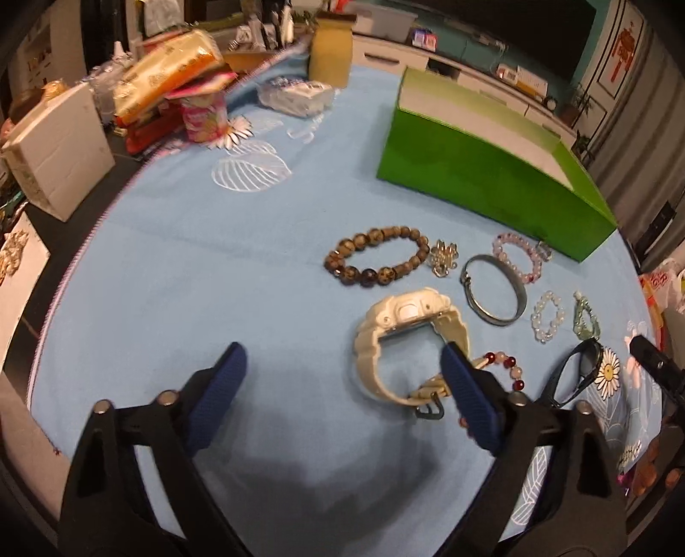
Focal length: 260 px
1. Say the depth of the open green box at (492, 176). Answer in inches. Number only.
7.4
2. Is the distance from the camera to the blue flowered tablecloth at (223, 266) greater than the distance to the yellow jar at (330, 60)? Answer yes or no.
No.
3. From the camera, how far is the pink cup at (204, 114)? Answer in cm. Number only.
20.8
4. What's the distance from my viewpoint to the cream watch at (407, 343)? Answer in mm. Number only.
151
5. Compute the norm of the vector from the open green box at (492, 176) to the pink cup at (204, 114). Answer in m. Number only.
0.284
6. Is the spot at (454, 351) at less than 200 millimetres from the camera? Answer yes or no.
Yes.
